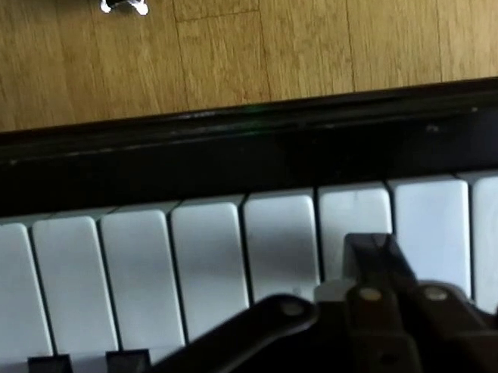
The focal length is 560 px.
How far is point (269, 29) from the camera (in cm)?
88.8
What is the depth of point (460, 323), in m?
0.12
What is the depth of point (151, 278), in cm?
18.4
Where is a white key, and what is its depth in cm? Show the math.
Pixel: (206, 228)
Opposite edges: (177, 271), (244, 266)
Size in the image = sqrt((244 - 177)^2 + (271 - 266)^2) = 67 px
True size ≈ 2.2 cm
Distance = focal length * true size / size in the image = 560 * 2.2 / 67 = 18.4 cm
